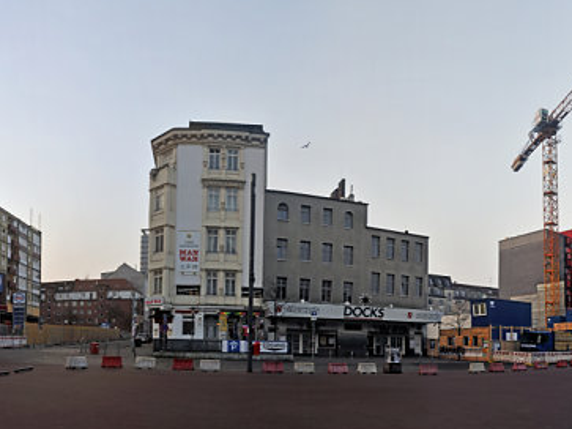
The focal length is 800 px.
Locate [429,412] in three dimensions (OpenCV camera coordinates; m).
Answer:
(3.19, 4.45, 18.31)

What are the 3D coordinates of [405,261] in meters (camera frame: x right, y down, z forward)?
(9.60, 3.77, 65.97)

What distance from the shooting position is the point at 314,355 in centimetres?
5676

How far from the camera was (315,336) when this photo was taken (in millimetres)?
59071

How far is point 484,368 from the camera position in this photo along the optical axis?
142 ft

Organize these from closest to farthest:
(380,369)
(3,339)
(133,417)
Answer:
(133,417), (380,369), (3,339)

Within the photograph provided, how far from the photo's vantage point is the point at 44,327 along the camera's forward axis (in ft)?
243

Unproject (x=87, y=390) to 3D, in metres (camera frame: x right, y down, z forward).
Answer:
(-5.89, 5.19, 23.25)

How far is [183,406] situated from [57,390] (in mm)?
5810

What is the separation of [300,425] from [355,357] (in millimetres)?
43334

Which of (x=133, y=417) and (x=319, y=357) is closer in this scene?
(x=133, y=417)

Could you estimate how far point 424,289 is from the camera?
67.1 m

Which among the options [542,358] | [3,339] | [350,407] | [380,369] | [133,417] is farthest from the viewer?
[3,339]

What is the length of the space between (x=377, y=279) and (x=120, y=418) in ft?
161

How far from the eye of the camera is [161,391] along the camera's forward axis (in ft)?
76.0

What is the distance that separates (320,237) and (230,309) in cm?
1005

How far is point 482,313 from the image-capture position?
59632 millimetres

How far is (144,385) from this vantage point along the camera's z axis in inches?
1013

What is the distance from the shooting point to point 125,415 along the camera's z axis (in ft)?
54.3

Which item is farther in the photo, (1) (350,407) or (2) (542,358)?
(2) (542,358)

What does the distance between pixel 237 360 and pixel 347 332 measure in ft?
42.2

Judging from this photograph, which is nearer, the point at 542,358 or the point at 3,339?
the point at 542,358

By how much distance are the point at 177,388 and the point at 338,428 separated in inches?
409
